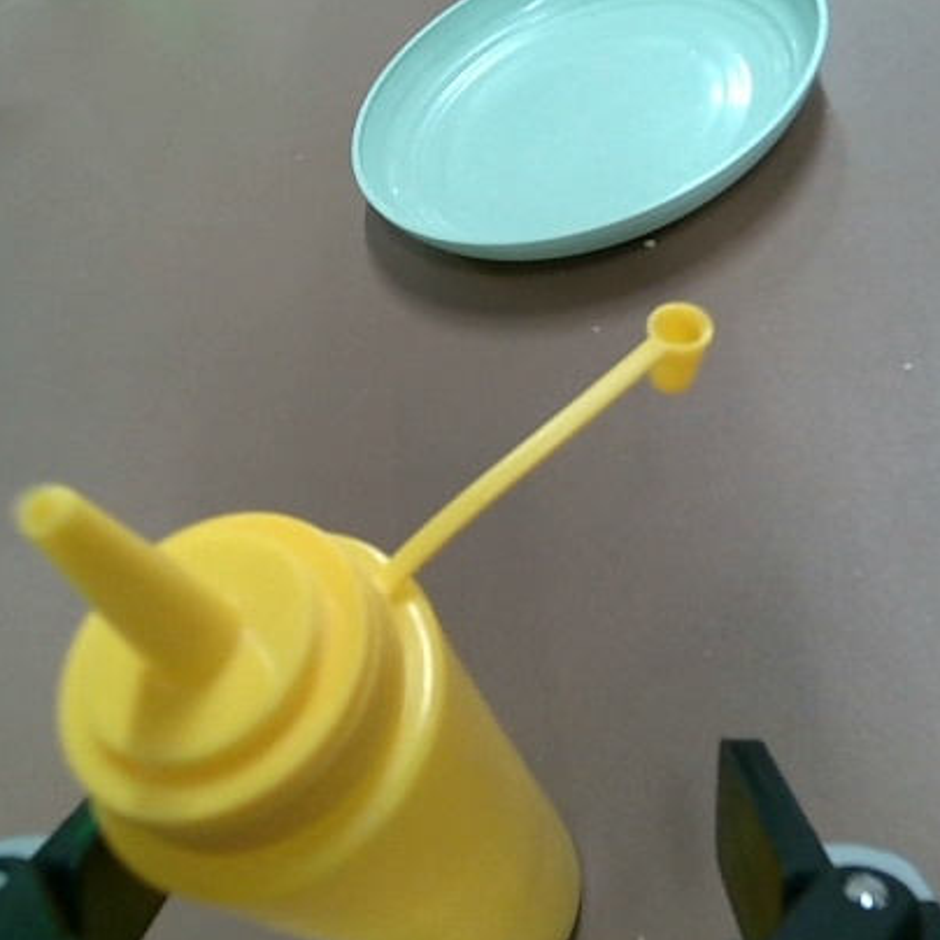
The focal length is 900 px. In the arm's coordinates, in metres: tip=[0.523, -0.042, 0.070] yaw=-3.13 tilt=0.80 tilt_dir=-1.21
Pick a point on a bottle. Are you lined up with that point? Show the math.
Bottle: pixel (319, 764)
Going straight down, the gripper lands at: (462, 757)
Gap right in the image ≈ 0.015 m, ignoring height (the point only appears left of the landing spot because of the viewpoint)
Gap up in the image ≈ -0.022 m
Image right, in the arm's axes = (cos(yaw), sin(yaw)) = (cos(-3.13), sin(-3.13)) = (-1.000, -0.012)
Image up, in the arm's axes = (-sin(yaw), cos(yaw)) = (0.012, -1.000)
Move = gap right · image right + gap up · image up = 0.015 · (-1.000, -0.012) + (-0.022) · (0.012, -1.000) = (-0.015, 0.022) m
Target = tip + move = (0.523, -0.042) + (-0.015, 0.022) = (0.508, -0.020) m
Length of the move = √((-0.015)² + 0.022²) = 0.027 m
Lined up (within 0.02 m)? 0.027 ≥ 0.02, so no
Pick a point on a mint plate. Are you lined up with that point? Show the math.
Mint plate: pixel (599, 89)
Going straight down, the gripper lands at: (462, 757)
Gap right in the image ≈ 0.025 m
Gap up in the image ≈ 0.297 m
Image right, in the arm's axes = (cos(yaw), sin(yaw)) = (cos(-3.13), sin(-3.13)) = (-1.000, -0.012)
Image up, in the arm's axes = (-sin(yaw), cos(yaw)) = (0.012, -1.000)
Move = gap right · image right + gap up · image up = 0.025 · (-1.000, -0.012) + 0.297 · (0.012, -1.000) = (-0.021, -0.297) m
Target = tip + move = (0.523, -0.042) + (-0.021, -0.297) = (0.502, -0.339) m
Length of the move = √((-0.021)² + (-0.297)²) = 0.298 m
Lined up (within 0.02 m)? 0.298 ≥ 0.02, so no
